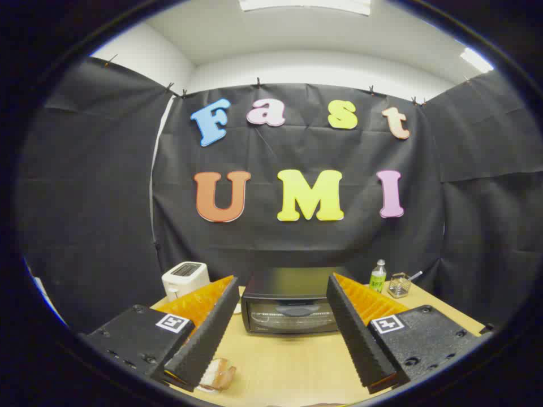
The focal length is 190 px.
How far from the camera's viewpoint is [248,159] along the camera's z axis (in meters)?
0.986

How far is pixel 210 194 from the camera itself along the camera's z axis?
37.75 inches

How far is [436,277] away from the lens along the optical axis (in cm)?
73.7

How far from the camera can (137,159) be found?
841 millimetres

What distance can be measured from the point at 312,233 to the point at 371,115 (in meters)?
0.956

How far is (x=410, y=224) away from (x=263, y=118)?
1122mm

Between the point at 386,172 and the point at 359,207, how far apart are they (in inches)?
11.56

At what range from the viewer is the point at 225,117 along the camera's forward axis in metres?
1.026

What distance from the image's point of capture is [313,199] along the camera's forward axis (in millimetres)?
936

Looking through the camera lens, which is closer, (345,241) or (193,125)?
(345,241)

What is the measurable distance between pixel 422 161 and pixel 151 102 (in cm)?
181.2

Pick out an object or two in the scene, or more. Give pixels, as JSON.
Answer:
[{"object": "table", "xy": [287, 367]}]

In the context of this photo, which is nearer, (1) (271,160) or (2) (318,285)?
(2) (318,285)

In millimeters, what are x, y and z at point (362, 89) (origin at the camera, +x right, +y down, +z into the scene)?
(627, -964, 962)

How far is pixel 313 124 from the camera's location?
98.0 cm

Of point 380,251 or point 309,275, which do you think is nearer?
point 309,275

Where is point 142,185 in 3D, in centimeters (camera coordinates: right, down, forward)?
(-75.7, -13.1, 88.5)

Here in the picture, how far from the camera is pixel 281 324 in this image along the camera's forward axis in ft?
1.267
